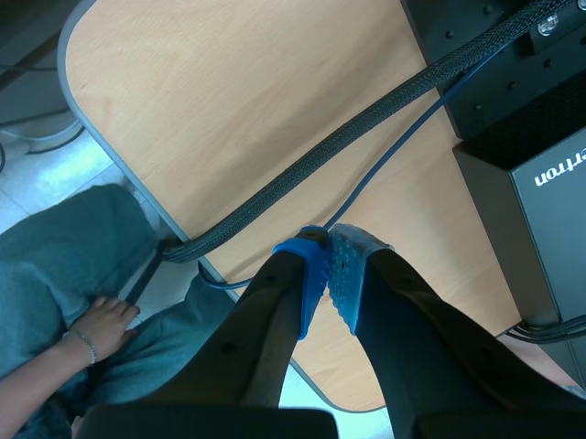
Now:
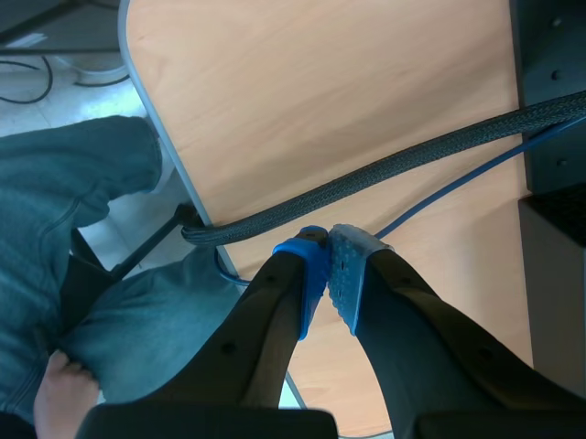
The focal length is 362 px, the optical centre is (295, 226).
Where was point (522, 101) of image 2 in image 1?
[428, 61]
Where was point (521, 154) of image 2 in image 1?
[442, 107]
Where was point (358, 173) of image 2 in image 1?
[305, 157]
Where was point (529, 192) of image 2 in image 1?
[459, 139]
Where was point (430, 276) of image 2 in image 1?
[398, 236]
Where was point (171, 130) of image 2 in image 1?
[131, 161]
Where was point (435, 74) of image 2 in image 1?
[349, 57]
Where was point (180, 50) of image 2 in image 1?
[122, 88]
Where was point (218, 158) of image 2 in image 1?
[179, 177]
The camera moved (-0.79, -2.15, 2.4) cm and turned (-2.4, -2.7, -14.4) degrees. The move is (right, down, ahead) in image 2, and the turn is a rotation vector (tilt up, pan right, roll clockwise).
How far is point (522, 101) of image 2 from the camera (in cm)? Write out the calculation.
Same point in image 1: (428, 61)
Lens distortion: small
With the camera's turn undone = (428, 61) rotated by (2.4, 2.7, 14.4) degrees = (491, 81)
Disparity in x = 491 - 522 = -31 px
Pixels from centre = 491 - 295 = 196 px
Depth = (focal length * move right - pixels from centre * move ahead) / disparity = (362 * (-0.79) - 196 * 2.4) / (-31) = (-285.98 - 470.4) / (-31) = -756.38 / (-31) = 24.4 cm
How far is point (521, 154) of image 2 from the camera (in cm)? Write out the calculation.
Same point in image 1: (442, 107)
Lens distortion: small
With the camera's turn undone = (442, 107) rotated by (2.4, 2.7, 14.4) degrees = (492, 131)
Disparity in x = 492 - 521 = -29 px
Pixels from centre = 492 - 295 = 197 px
Depth = (focal length * move right - pixels from centre * move ahead) / disparity = (362 * (-0.79) - 197 * 2.4) / (-29) = (-285.98 - 472.8) / (-29) = -758.78 / (-29) = 26.2 cm
